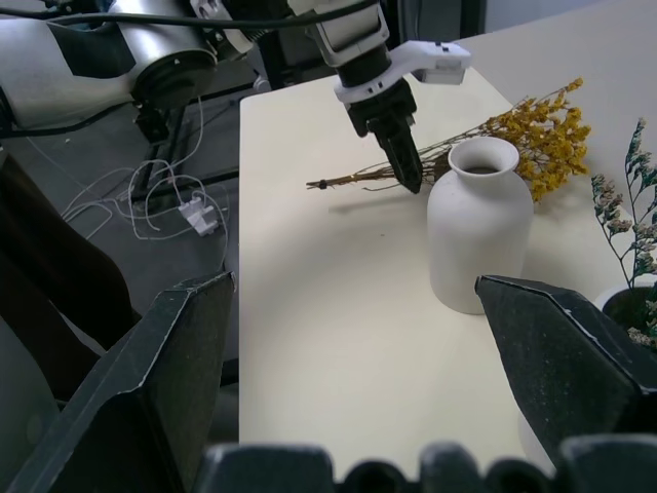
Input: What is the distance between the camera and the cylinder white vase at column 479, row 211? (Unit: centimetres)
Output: 28.2cm
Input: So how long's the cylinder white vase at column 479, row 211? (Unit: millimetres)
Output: 148mm
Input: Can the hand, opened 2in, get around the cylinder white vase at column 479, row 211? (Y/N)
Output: N
